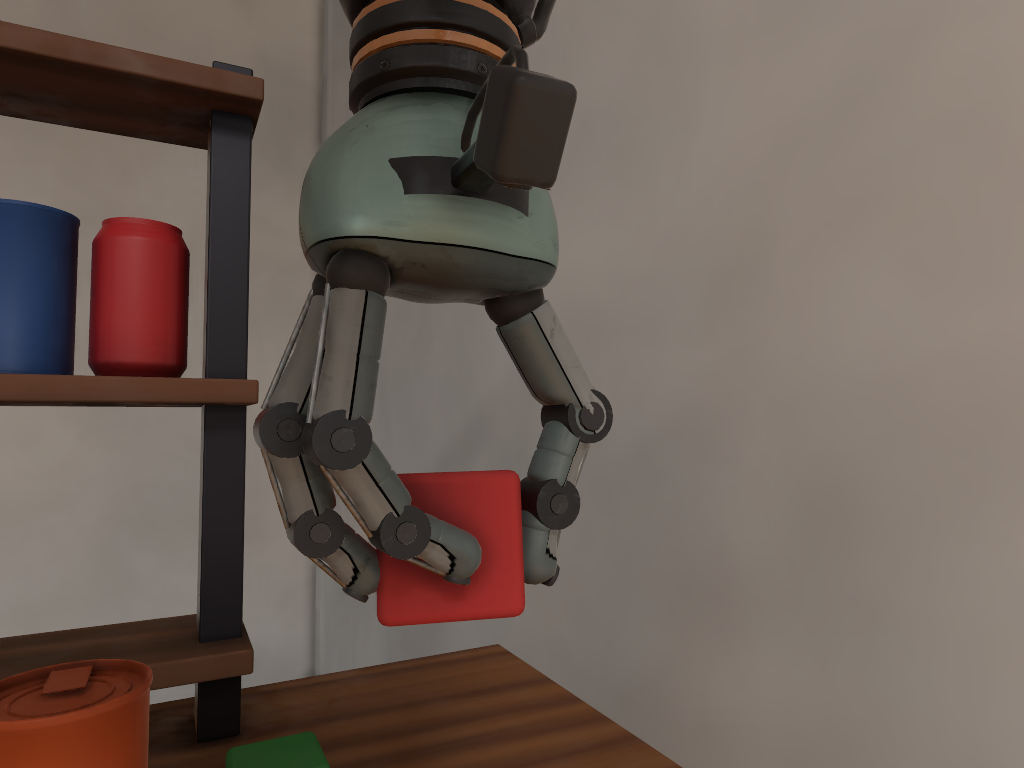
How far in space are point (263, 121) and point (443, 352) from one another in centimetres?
165.3

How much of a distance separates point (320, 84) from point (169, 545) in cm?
180.9

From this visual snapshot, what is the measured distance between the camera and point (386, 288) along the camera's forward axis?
0.20 metres

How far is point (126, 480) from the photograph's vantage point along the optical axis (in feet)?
7.28

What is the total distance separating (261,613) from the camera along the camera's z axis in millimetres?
2389

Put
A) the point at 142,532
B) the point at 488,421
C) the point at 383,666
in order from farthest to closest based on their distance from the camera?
the point at 142,532 → the point at 488,421 → the point at 383,666

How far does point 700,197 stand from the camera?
70.6 centimetres

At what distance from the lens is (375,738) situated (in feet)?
1.62

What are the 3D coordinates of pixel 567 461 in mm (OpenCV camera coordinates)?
(20, 28, 236)

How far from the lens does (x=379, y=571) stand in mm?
218

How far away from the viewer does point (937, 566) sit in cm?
48.0

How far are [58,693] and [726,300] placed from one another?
60.7cm

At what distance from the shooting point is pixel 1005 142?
1.467ft

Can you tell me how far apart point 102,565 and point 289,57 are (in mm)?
1952

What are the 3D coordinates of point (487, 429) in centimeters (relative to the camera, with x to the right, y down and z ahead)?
(-4.3, 8.0, 116.8)

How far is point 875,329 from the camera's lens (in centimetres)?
52.7

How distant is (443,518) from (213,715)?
0.39 meters

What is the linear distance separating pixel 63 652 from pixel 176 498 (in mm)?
2008

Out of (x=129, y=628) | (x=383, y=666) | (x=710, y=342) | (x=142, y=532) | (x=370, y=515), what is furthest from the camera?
(x=142, y=532)

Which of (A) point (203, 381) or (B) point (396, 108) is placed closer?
(B) point (396, 108)

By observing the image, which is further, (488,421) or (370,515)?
(488,421)

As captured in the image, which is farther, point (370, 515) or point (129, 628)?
point (129, 628)

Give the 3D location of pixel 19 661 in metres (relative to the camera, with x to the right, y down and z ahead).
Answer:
(-0.338, 0.191, 0.454)
